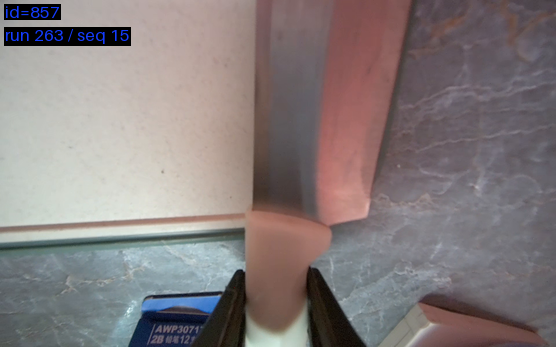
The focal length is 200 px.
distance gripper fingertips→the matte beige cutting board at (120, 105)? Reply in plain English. Approximately 0.093 metres.
